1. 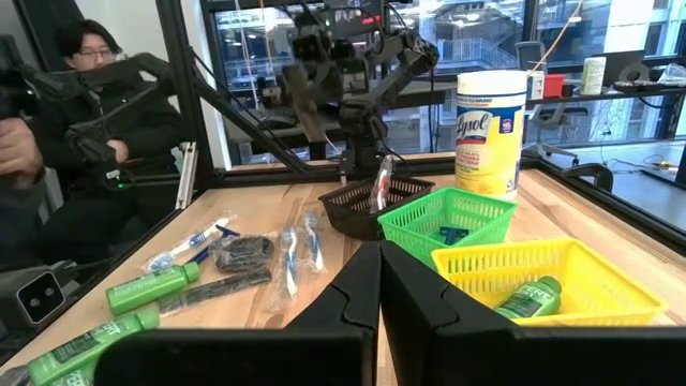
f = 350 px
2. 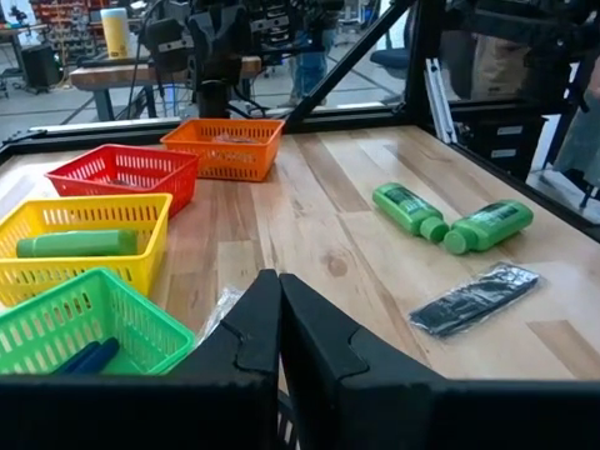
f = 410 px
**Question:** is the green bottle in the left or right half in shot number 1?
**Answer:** left

